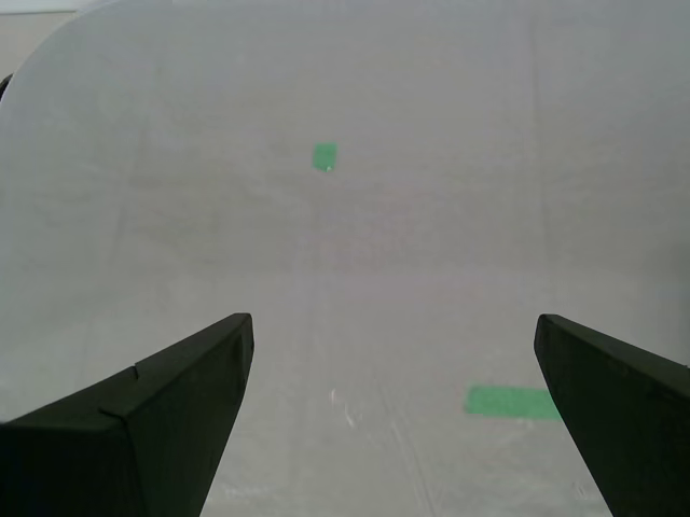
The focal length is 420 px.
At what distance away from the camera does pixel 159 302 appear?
319mm

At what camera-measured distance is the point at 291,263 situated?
0.32 meters

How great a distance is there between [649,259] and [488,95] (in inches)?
6.99

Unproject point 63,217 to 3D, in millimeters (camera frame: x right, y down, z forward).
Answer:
(-245, -38, 353)

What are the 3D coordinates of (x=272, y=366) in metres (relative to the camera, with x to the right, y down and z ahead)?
(-0.057, 0.073, 0.296)

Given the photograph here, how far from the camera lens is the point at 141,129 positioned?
0.38 metres

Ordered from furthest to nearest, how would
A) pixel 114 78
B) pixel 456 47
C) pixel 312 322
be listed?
pixel 114 78
pixel 456 47
pixel 312 322

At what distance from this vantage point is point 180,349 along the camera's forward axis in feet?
0.27

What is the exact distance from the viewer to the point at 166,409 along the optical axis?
67 mm

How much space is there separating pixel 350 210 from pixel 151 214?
16.4cm

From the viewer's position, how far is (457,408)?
27.6 centimetres

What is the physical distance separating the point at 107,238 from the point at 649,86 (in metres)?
0.46

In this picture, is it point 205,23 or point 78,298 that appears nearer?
point 78,298

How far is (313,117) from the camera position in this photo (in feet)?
1.19

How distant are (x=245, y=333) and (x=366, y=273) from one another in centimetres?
21.4

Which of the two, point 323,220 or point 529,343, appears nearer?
point 529,343

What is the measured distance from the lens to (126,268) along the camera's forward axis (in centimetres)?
33.1

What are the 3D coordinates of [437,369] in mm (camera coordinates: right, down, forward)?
(56, 73, 285)

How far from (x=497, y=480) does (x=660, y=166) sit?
0.26 m

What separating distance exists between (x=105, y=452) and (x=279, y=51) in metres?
0.41

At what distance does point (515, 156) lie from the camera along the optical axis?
33.2cm

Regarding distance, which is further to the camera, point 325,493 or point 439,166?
point 439,166

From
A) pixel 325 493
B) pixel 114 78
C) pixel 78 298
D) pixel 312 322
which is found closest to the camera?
pixel 325 493
